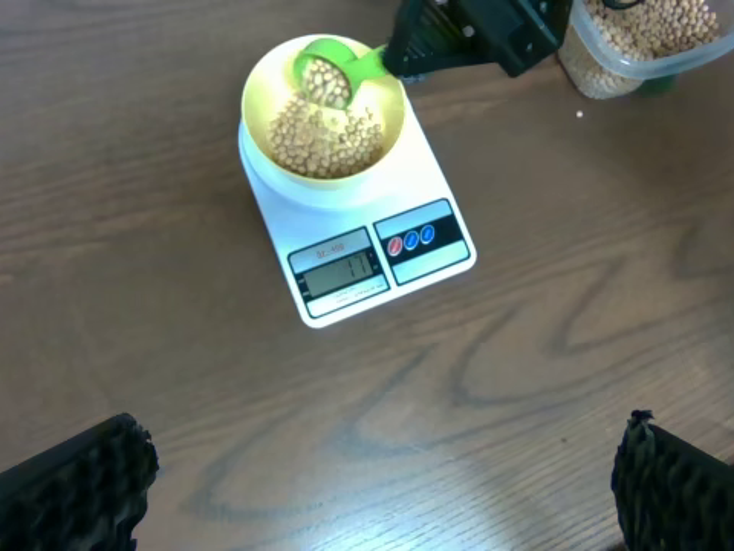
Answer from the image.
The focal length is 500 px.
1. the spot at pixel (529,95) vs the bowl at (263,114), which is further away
The spot at pixel (529,95).
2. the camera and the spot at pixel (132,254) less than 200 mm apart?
No.
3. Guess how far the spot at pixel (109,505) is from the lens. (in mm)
84 mm.
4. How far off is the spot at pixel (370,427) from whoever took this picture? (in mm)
382 mm.
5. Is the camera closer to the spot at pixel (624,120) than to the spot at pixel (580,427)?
No.
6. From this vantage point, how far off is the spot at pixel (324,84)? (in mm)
324 mm.
